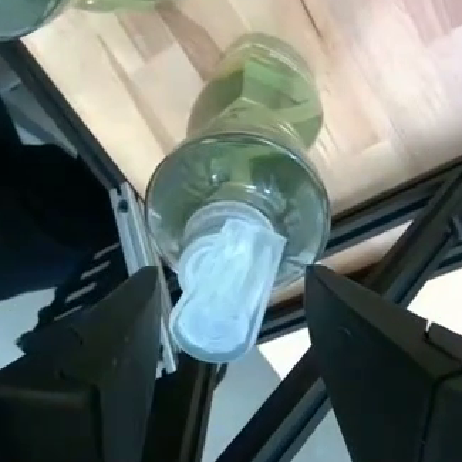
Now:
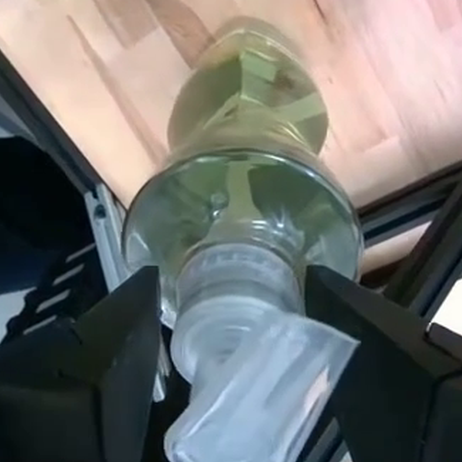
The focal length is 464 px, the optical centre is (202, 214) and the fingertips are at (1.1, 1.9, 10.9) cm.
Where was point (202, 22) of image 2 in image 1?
[213, 40]
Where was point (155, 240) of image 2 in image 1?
[166, 208]
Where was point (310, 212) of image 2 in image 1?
[293, 188]
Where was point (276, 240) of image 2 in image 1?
[263, 203]
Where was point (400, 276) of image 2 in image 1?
[382, 263]
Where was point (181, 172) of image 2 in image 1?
[188, 151]
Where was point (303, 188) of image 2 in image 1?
[288, 168]
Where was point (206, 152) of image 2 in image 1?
[210, 136]
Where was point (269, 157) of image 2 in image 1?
[261, 141]
